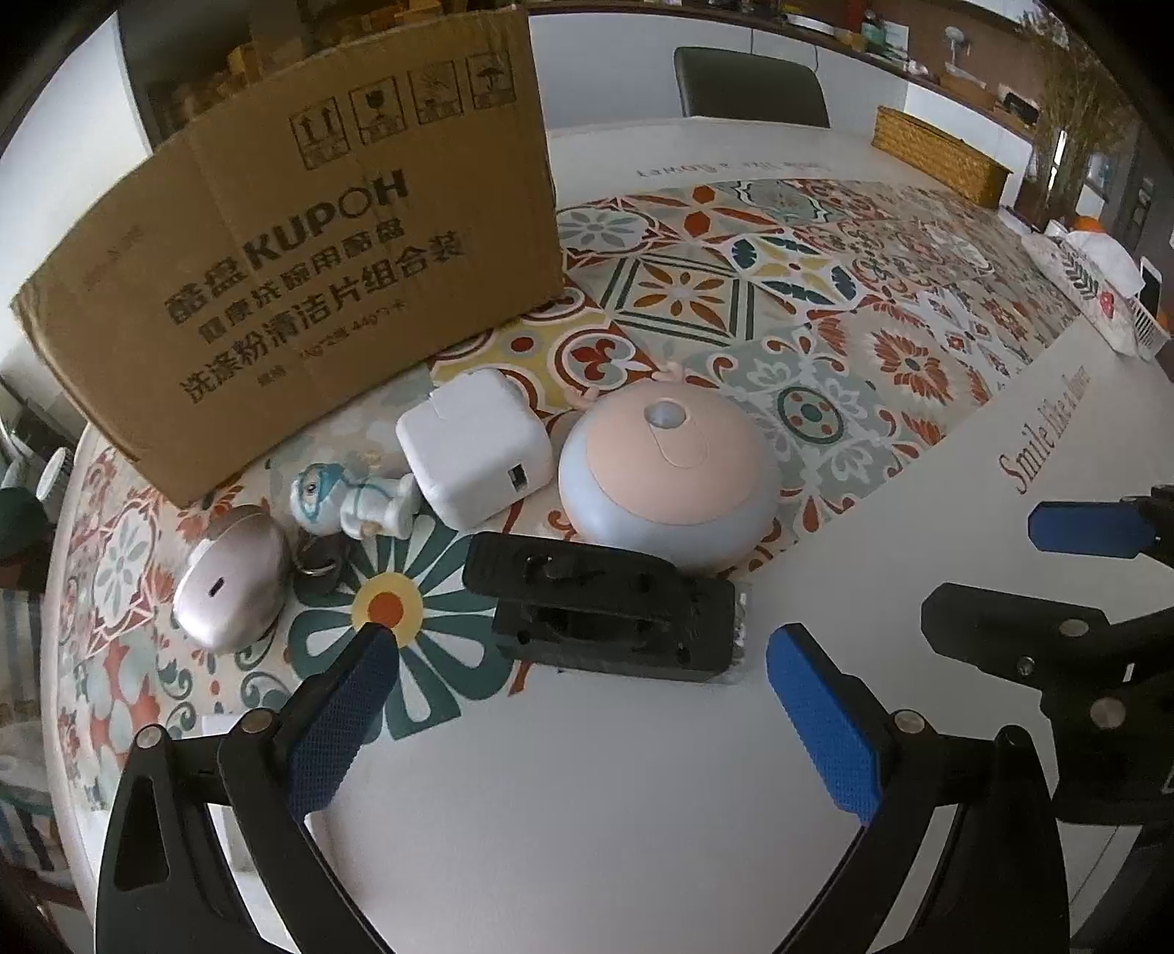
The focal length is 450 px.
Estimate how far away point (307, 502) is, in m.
0.138
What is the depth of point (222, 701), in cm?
12.2
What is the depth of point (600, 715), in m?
0.121
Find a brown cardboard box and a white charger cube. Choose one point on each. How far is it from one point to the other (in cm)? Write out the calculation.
Brown cardboard box: at (309, 228), depth ~ 11.9 cm
White charger cube: at (474, 448), depth ~ 13.8 cm
Difference across the image ~ 10.4 cm
Depth difference = 13.8 - 11.9 = 1.9 cm
Total distance = sqrt(difference across the image**2 + depth difference**2) = sqrt(10.4**2 + 1.9**2) = 10.6 cm
